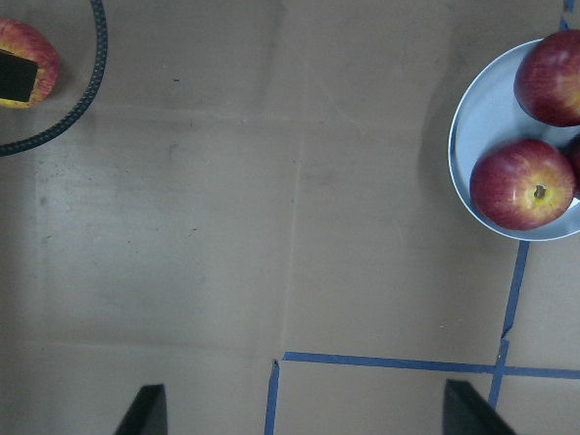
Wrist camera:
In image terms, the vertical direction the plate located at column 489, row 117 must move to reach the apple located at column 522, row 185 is down.
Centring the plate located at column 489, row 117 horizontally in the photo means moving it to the left.
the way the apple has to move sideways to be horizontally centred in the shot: left.
